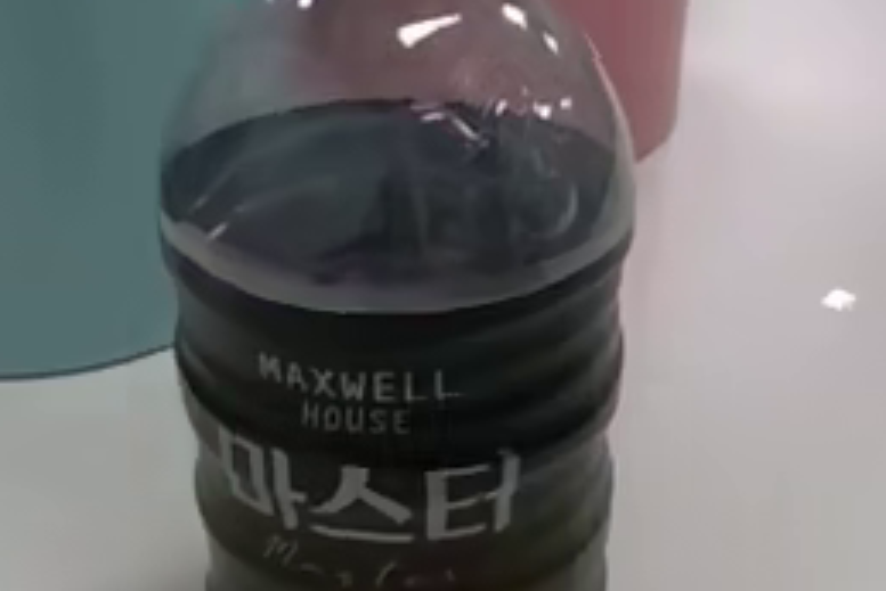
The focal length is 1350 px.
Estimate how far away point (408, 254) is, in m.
0.168
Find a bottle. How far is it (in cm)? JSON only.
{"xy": [398, 234], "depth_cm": 16.8}
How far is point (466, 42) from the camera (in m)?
0.171
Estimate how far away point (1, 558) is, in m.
0.302
